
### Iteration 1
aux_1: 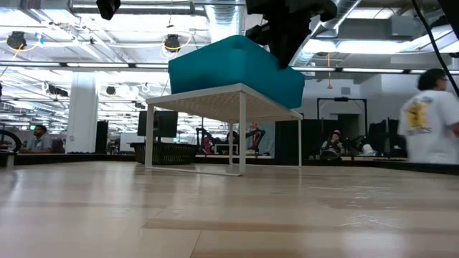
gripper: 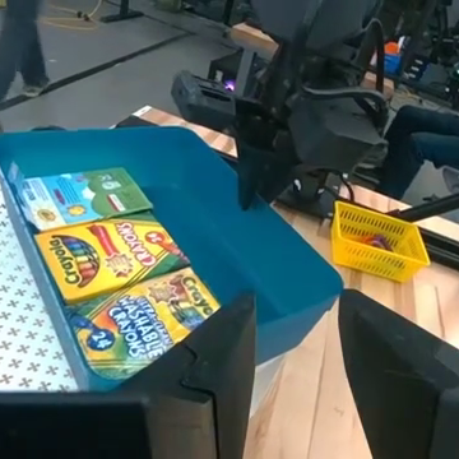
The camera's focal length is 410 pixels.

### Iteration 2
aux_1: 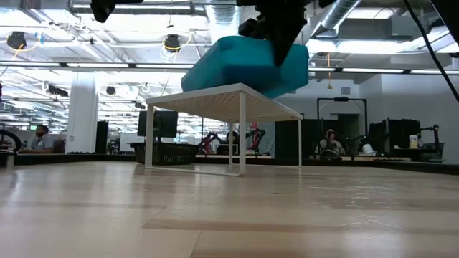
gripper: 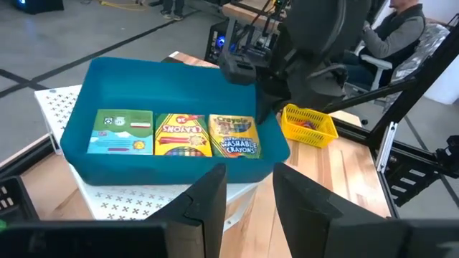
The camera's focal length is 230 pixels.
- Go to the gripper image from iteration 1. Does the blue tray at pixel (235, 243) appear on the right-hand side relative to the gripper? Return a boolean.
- False
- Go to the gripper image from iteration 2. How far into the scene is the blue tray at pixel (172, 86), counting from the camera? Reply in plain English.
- The z-distance from the camera to the blue tray at pixel (172, 86) is 34.7 centimetres.
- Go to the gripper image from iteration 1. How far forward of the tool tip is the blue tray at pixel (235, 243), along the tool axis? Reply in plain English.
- The along-axis distance from the fingertips to the blue tray at pixel (235, 243) works out to 26.3 centimetres.
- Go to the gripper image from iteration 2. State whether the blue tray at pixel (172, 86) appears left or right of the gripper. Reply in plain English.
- To reach the blue tray at pixel (172, 86), the hand has to go left.
